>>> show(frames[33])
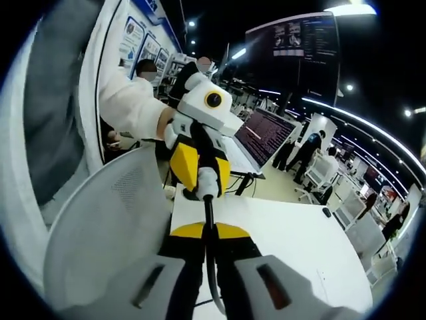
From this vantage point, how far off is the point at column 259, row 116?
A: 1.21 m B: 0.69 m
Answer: B: 0.69 m
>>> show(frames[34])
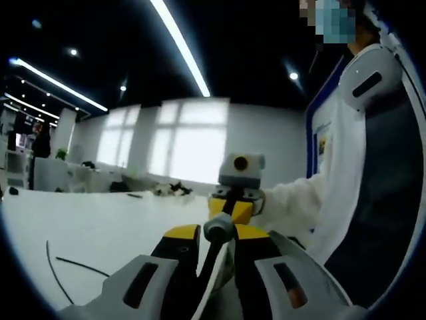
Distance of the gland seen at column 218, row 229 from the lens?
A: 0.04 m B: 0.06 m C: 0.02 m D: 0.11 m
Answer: D: 0.11 m
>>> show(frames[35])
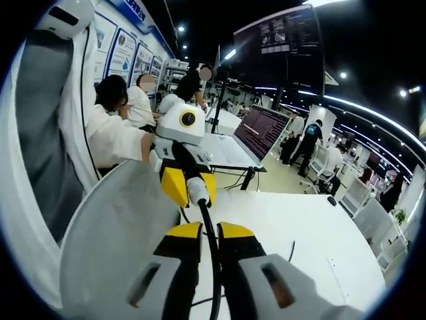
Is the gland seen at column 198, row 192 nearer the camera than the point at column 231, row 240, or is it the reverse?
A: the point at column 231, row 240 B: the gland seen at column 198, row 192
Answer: A: the point at column 231, row 240
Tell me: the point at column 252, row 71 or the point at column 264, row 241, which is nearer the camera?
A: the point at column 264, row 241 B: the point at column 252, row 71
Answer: A: the point at column 264, row 241
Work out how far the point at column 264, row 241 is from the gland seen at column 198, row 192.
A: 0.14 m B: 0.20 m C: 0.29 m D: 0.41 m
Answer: D: 0.41 m
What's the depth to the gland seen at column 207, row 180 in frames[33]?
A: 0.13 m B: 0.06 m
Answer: A: 0.13 m
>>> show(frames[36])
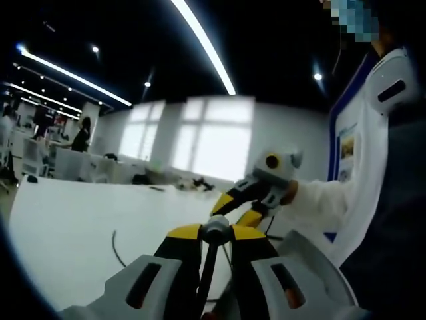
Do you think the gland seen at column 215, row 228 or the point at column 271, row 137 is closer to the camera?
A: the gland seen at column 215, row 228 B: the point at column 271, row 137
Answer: A: the gland seen at column 215, row 228
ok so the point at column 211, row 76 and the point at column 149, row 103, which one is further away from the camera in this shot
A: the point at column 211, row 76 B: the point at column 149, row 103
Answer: B: the point at column 149, row 103
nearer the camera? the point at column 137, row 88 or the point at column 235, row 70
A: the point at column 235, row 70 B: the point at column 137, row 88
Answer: A: the point at column 235, row 70
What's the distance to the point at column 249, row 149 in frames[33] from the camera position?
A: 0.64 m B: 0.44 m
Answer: A: 0.64 m
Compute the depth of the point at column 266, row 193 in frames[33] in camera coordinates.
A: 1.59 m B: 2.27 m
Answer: B: 2.27 m
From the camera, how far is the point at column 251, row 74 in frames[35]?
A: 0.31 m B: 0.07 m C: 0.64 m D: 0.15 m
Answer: C: 0.64 m
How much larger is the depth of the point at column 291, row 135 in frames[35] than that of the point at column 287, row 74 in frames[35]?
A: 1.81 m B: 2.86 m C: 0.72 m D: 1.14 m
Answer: B: 2.86 m
